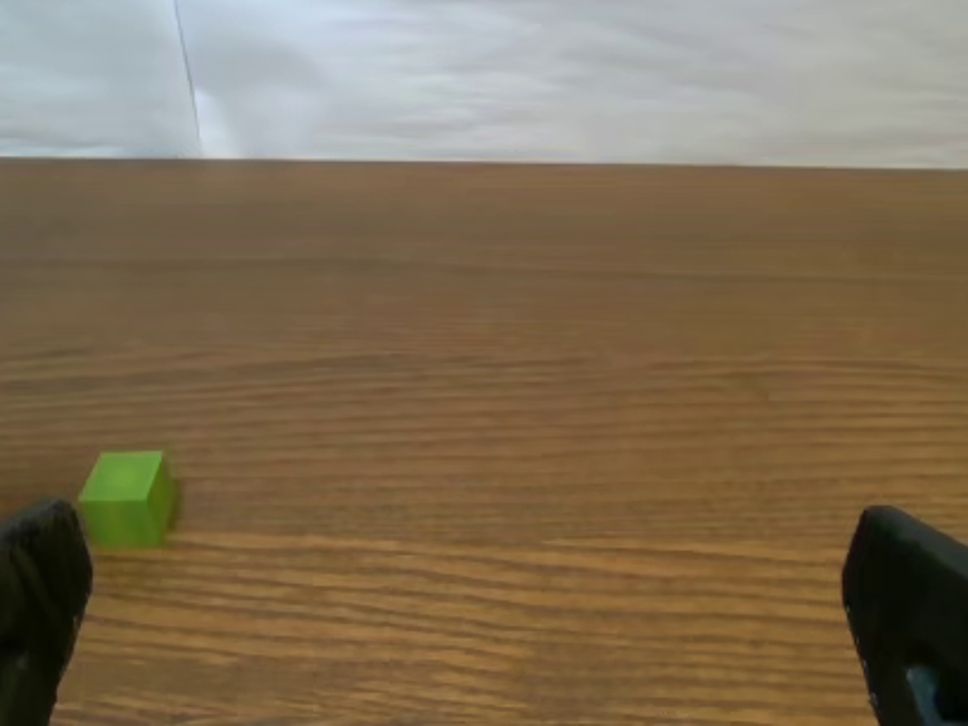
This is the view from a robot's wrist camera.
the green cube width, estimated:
3.6 centimetres
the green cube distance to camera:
29.2 centimetres
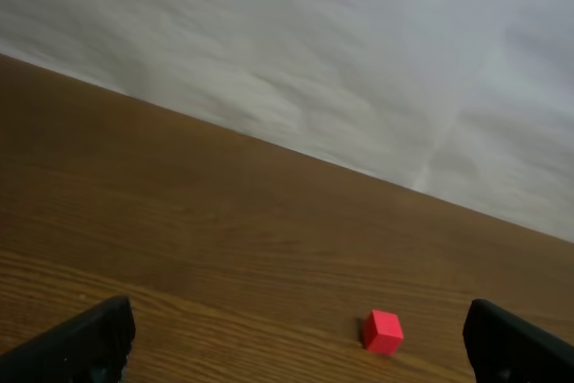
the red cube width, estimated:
3.9 centimetres
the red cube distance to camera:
30.7 centimetres
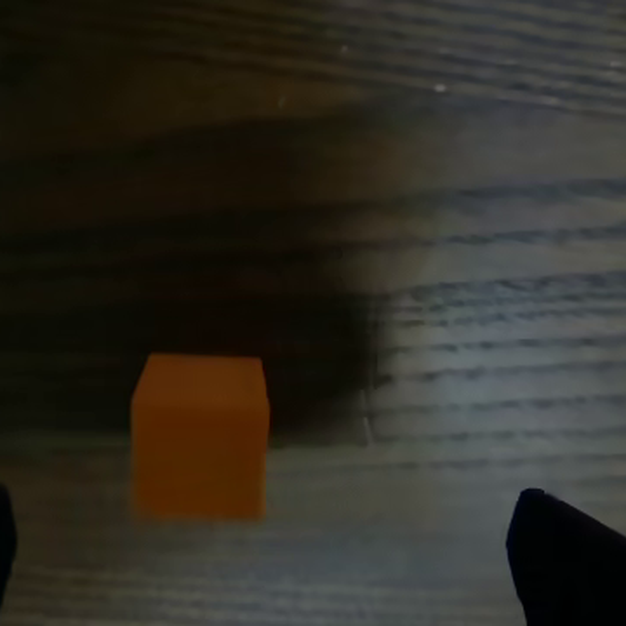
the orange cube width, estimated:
2.5 centimetres
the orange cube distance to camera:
10.3 centimetres
